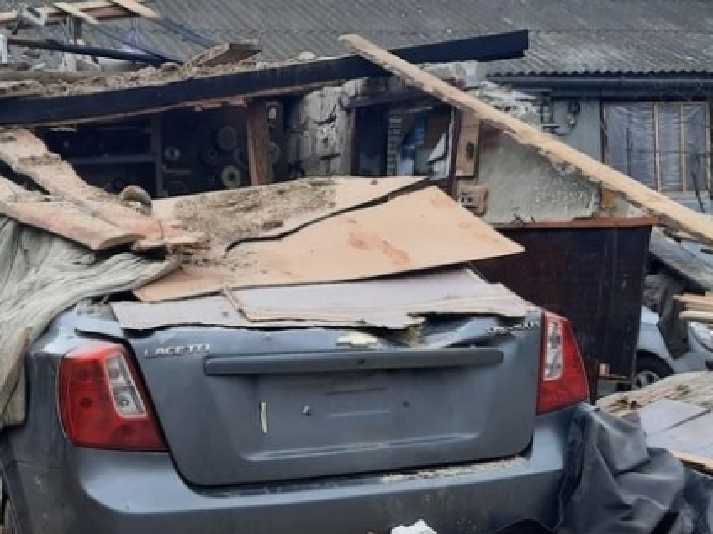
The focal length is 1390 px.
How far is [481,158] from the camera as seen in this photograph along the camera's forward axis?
10.1m

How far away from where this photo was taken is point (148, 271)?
471 cm

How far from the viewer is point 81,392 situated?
400cm

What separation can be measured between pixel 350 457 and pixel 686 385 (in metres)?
4.74

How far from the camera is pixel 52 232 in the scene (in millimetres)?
5681

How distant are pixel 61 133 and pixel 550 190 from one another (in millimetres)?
3845

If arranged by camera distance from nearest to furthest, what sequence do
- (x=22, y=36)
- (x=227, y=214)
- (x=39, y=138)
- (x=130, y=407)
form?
(x=130, y=407), (x=227, y=214), (x=39, y=138), (x=22, y=36)

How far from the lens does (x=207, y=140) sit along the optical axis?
36.1 feet

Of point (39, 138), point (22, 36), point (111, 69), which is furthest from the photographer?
point (22, 36)

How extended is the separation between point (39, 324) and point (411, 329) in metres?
1.20

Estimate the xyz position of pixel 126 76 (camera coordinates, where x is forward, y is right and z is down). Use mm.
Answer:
(9978, -1651, -1369)

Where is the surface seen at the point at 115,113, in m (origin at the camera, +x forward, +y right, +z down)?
(9.29, -1.62, -1.03)

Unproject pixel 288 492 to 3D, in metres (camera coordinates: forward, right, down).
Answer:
(4.09, -0.20, 0.67)

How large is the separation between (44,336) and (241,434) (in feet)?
2.65

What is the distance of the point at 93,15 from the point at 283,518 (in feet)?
37.6

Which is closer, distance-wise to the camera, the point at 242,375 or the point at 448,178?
the point at 242,375

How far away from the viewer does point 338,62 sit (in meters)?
9.89

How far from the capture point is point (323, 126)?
10767mm

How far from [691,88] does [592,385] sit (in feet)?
48.1

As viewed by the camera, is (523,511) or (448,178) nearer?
(523,511)

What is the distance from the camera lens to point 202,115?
1096 cm

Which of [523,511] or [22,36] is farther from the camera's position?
[22,36]

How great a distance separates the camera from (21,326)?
15.0 feet
